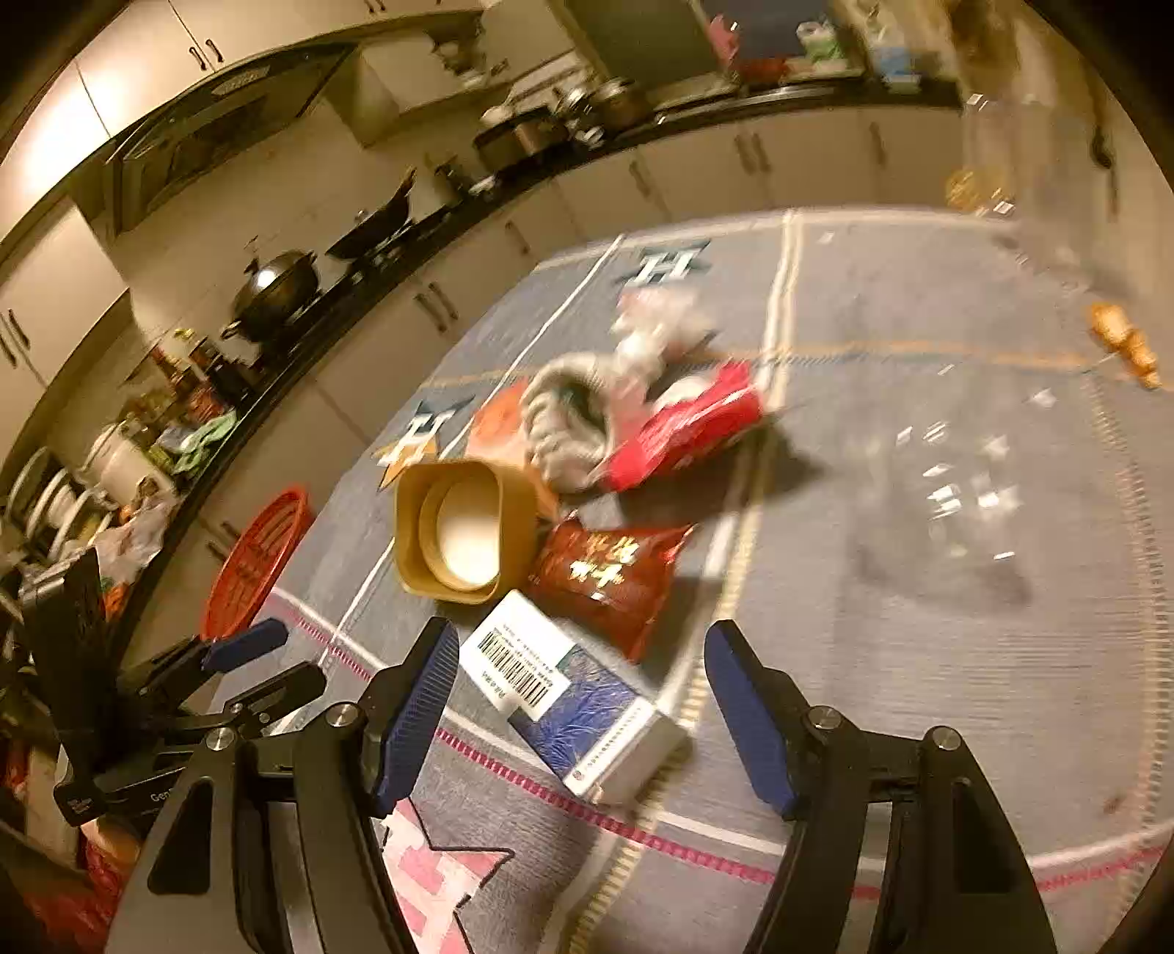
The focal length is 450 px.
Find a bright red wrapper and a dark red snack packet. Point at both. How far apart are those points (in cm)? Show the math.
Bright red wrapper: pixel (682, 432), depth ~ 16.7 cm
Dark red snack packet: pixel (609, 581), depth ~ 15.5 cm
Gap across the image ~ 6.1 cm
Depth gap = 16.7 - 15.5 = 1.2 cm
Total distance = sqrt(gap across the image**2 + depth gap**2) = sqrt(6.1**2 + 1.2**2) = 6.2 cm
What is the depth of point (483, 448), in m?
0.26
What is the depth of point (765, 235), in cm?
34.6
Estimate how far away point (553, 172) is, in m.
1.30
